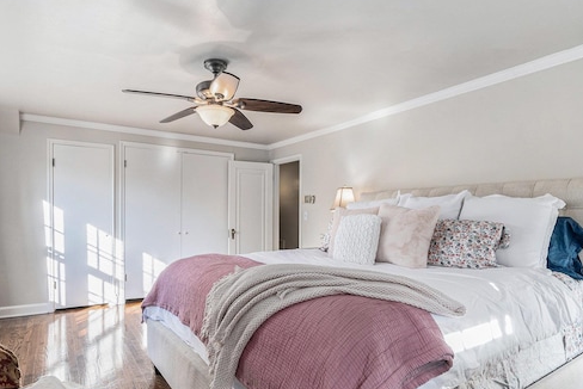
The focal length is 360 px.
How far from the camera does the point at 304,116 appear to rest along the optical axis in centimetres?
414

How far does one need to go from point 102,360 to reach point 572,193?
357 centimetres

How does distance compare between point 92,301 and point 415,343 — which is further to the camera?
point 92,301

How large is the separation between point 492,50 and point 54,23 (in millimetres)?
2785

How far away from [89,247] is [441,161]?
13.3 feet

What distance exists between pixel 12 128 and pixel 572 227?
5157 millimetres

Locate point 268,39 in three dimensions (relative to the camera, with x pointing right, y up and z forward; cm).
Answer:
(-15, 98, 233)

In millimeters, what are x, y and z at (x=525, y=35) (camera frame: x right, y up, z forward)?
(1433, 977, 2383)

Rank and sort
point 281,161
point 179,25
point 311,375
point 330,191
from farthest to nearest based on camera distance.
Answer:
point 281,161 > point 330,191 > point 179,25 > point 311,375

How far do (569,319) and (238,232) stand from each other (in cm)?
406

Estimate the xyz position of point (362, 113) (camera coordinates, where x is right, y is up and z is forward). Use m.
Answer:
(0.77, 0.87, 4.06)

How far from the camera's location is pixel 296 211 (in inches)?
268

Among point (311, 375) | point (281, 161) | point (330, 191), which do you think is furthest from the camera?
point (281, 161)

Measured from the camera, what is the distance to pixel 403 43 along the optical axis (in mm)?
2435

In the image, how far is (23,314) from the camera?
3.83 m

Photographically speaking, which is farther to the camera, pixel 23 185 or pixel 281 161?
pixel 281 161

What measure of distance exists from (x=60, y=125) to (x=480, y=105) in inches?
174

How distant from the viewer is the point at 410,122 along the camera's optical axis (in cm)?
367

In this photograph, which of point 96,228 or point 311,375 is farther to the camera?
point 96,228

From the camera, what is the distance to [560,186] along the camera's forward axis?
2554mm

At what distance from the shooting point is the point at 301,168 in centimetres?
511

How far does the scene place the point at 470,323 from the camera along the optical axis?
4.77 ft

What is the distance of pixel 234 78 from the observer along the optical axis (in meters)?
2.37
